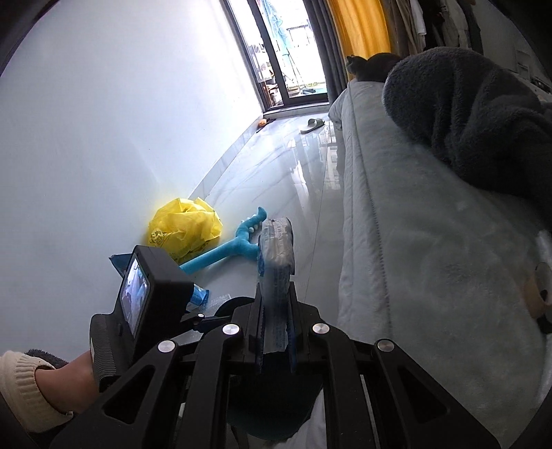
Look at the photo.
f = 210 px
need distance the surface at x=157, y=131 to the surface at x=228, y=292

33.7 in.

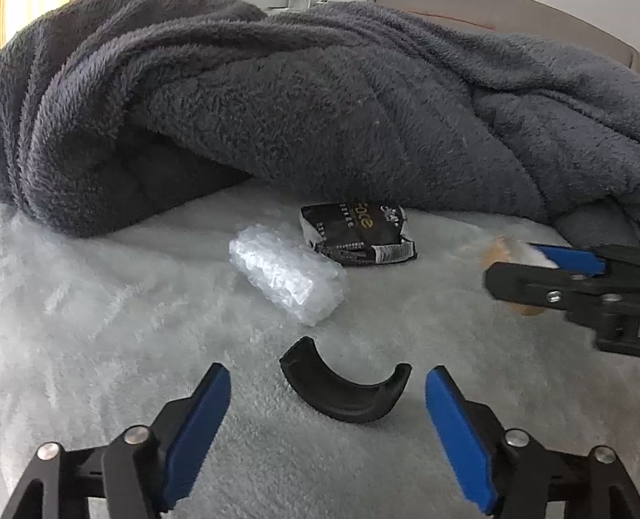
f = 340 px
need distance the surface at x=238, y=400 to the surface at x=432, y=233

7.9 in.

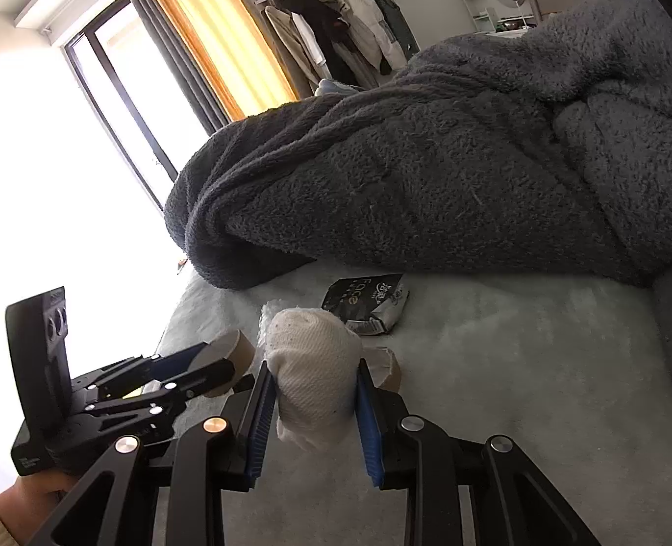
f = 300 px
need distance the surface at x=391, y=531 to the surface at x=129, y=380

8.3 in.

